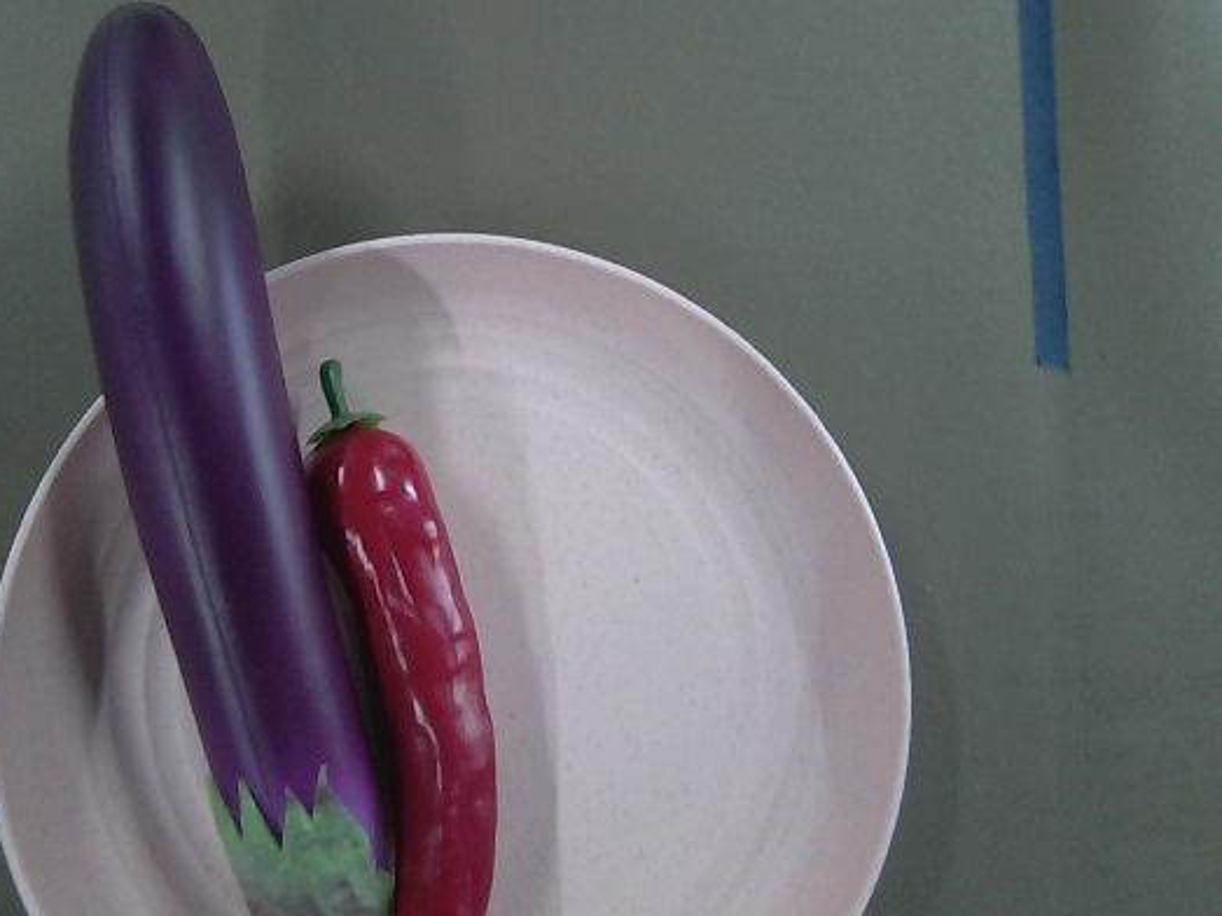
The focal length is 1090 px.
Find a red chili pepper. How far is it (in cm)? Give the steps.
Position in the image: (386, 540)
Opposite edges: (368, 645), (473, 624)
Size in the image = √((473 - 368)² + (645 - 624)²) = 107 px
Physical size ≈ 2.6 cm
Depth = focal length · physical size / size in the image = 1090 · 2.6 / 107 = 26.5 cm
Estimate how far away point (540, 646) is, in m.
0.292
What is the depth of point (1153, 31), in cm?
33.9
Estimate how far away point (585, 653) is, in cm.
29.3
